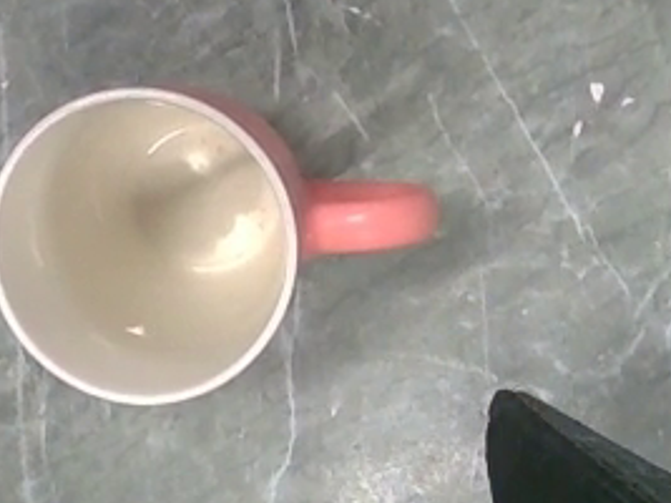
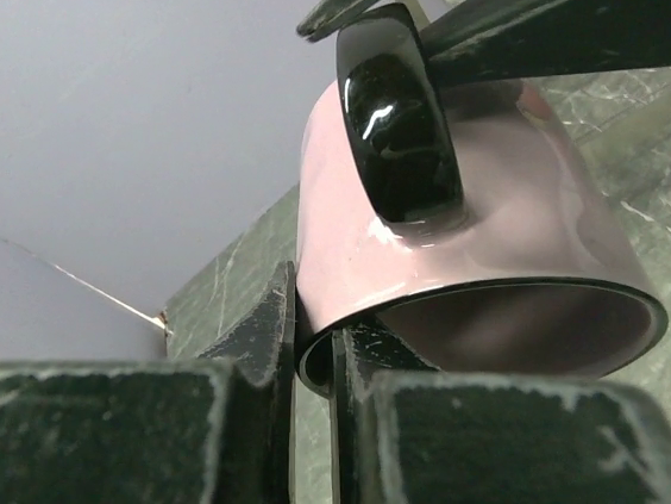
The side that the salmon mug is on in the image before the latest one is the left.
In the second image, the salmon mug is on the right.
